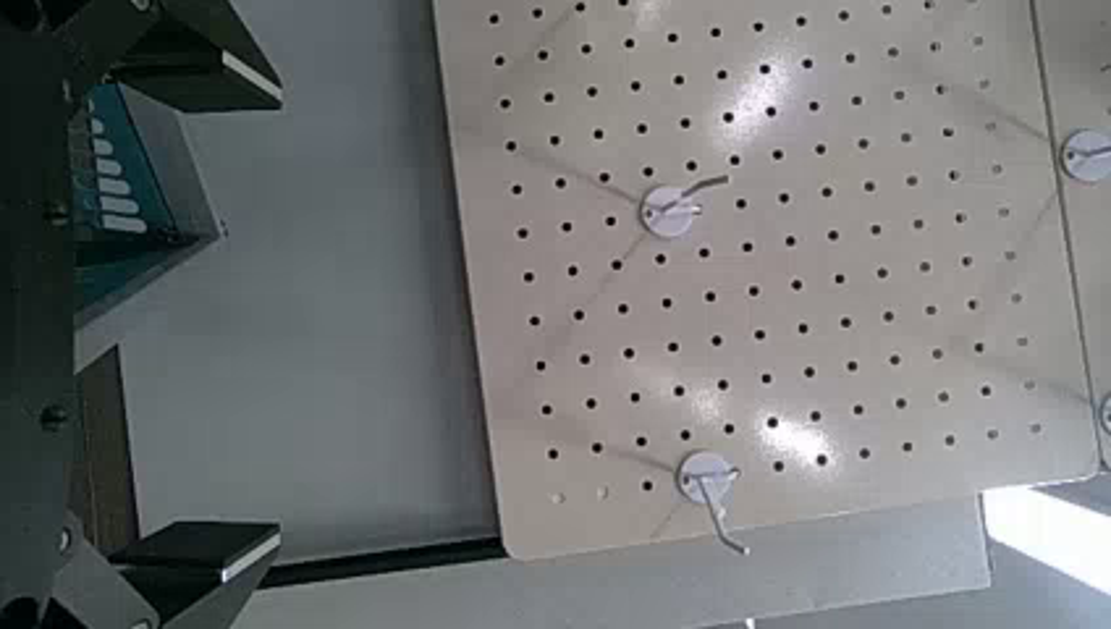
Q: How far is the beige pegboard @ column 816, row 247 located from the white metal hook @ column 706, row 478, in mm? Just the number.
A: 168
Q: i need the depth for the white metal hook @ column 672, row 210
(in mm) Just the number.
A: 369
